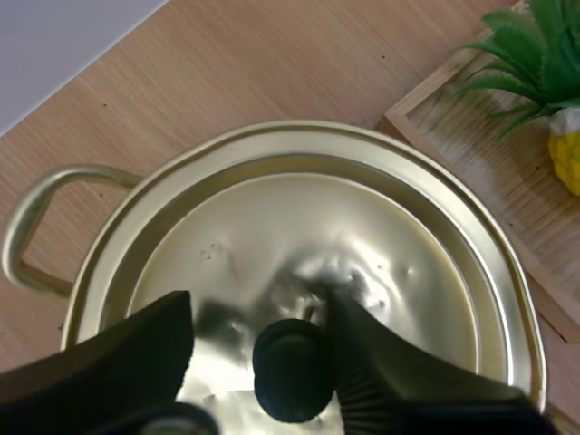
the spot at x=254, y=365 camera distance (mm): 100
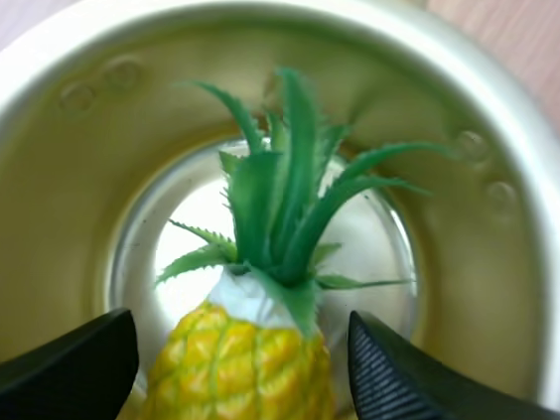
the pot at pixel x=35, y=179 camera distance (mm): 109
